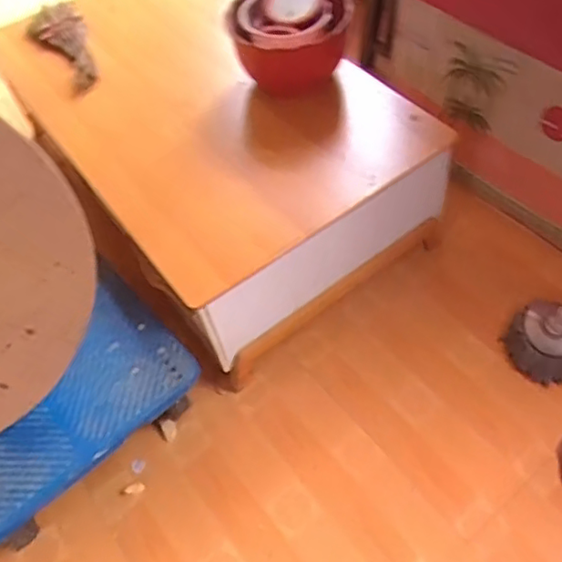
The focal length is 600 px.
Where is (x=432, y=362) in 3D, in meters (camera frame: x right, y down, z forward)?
(0.390, 0.208, 1.539)

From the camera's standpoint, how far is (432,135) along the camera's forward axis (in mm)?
1460

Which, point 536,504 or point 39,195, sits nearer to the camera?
point 39,195

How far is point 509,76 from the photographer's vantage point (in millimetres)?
1527

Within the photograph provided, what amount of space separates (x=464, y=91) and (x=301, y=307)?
756 mm

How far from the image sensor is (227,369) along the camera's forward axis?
1.49 m

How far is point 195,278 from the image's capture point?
1317 mm

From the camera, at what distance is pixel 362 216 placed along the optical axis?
1.53m

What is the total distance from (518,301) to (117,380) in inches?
41.08

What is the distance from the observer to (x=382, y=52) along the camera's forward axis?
212.4cm

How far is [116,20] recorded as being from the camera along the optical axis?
1.86 meters

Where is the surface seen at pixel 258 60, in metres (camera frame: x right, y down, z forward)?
(-0.057, -0.555, 1.492)

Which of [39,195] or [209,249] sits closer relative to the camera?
[39,195]

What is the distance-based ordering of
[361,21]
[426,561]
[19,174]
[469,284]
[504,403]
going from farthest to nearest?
1. [361,21]
2. [469,284]
3. [504,403]
4. [426,561]
5. [19,174]

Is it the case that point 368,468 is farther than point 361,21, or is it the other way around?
point 361,21

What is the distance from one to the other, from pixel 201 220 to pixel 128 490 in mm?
641

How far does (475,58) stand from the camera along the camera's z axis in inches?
62.00

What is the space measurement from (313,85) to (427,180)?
0.38 m

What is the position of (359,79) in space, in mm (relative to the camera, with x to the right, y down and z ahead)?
(205, -526, 1539)

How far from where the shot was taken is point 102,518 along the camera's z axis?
1.40m

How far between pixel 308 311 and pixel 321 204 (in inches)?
13.06

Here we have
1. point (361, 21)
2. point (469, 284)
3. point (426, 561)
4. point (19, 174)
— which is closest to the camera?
point (19, 174)

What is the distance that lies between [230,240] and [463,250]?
0.69 metres
